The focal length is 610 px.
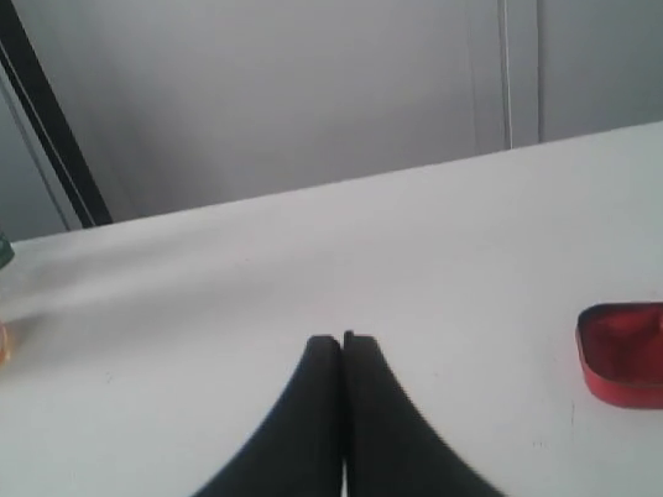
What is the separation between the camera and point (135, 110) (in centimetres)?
101.7

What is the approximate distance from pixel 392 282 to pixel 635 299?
0.199 meters

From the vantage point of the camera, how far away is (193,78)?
0.984m

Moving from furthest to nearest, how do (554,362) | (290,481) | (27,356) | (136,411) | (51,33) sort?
(51,33), (27,356), (136,411), (554,362), (290,481)

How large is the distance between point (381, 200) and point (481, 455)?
356mm

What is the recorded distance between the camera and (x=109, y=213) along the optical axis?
1127mm

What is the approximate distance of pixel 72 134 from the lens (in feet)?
3.404

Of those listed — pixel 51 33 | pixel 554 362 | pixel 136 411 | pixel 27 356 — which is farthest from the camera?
pixel 51 33

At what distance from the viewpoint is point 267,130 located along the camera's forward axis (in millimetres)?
1034

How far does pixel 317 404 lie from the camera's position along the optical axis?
0.294 feet

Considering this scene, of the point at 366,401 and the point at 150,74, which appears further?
the point at 150,74

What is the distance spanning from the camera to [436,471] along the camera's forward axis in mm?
74

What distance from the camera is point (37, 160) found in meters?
1.004

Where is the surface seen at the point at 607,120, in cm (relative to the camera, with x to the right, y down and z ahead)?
(46.4, -21.6, 102.0)

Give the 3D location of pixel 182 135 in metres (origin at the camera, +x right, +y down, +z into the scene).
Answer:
(-0.256, -0.195, 1.040)

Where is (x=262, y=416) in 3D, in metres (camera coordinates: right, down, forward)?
(-0.051, 0.124, 0.460)

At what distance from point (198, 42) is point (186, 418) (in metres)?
0.668

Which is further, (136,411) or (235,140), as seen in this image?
(235,140)

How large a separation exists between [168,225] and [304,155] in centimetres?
36.5

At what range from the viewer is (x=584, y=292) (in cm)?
50.4

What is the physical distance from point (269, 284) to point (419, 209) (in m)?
0.189

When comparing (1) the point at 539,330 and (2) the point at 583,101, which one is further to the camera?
(2) the point at 583,101

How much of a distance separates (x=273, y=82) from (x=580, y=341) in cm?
69.9
